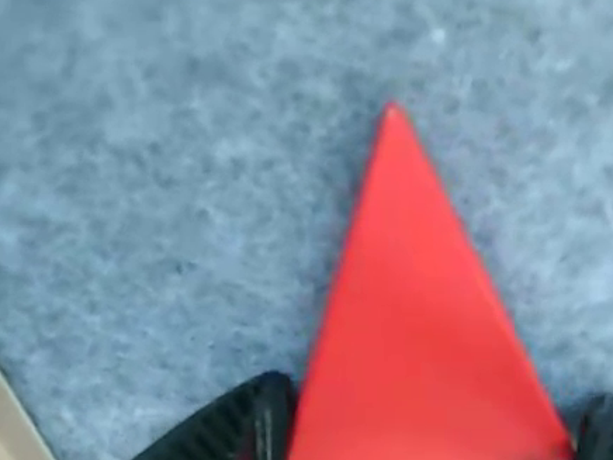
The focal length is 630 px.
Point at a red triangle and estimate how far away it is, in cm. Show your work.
Pixel: (426, 412)
Edges: (318, 344), (555, 414)
Apparent size = sqrt((555 - 318)^2 + (414 - 344)^2) = 247 px
Actual size ≈ 4.1 cm
Depth = focal length * actual size / apparent size = 630 * 4.1 / 247 = 10.5 cm
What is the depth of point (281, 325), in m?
0.11
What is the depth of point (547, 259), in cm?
10.5
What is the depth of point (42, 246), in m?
0.11
